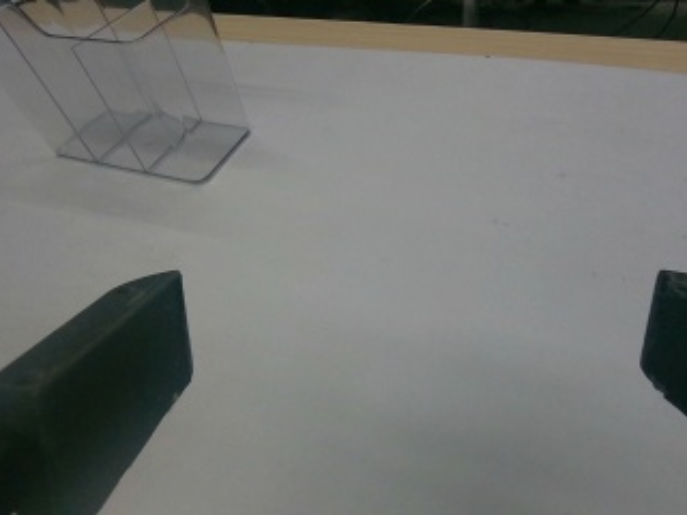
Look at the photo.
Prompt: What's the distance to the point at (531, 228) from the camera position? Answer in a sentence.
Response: The distance from the camera to the point at (531, 228) is 22.5 centimetres.

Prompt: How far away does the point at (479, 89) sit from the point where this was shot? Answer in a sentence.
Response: The distance from the camera to the point at (479, 89) is 30.8 centimetres.

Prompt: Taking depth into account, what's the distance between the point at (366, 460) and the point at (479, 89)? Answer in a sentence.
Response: The estimated distance from the point at (479, 89) to the point at (366, 460) is 24.9 centimetres.

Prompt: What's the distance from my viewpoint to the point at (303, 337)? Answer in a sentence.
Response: The range from the camera to the point at (303, 337) is 20.3 centimetres.

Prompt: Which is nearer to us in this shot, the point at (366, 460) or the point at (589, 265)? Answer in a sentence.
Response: Looking at the point at (366, 460) and the point at (589, 265), the camera sits closer to the point at (366, 460).

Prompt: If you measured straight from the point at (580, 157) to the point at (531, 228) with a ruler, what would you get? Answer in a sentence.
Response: distance from the point at (580, 157) to the point at (531, 228) is roughly 6.4 centimetres

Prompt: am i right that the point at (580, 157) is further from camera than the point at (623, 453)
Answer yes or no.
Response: yes

